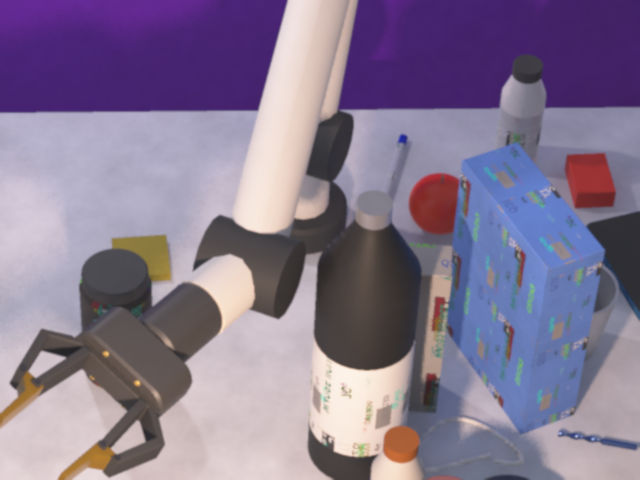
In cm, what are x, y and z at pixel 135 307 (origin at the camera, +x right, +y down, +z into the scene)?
(-16.5, 6.0, 192.5)

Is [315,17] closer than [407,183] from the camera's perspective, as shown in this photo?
Yes

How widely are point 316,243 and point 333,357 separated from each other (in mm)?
311

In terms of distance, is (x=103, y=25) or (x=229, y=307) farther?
(x=103, y=25)

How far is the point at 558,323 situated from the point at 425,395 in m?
0.161

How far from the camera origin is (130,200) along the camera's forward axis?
7.158 ft

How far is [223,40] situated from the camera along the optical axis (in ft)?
7.987

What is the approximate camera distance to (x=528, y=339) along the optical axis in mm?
1906

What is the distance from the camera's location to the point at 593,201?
2.192 metres

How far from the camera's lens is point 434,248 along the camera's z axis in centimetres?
189.2

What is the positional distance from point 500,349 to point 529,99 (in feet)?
1.033

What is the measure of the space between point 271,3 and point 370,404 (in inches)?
26.90

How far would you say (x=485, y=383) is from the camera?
6.637ft

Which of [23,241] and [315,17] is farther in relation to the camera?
[23,241]

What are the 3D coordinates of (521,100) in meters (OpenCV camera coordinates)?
(0.203, -0.140, 2.166)

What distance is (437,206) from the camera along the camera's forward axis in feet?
6.967

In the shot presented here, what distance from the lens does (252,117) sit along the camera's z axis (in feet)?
7.469

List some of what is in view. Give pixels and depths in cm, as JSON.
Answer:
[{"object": "box", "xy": [521, 286], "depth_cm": 188.6}, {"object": "block", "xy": [590, 180], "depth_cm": 219.5}]
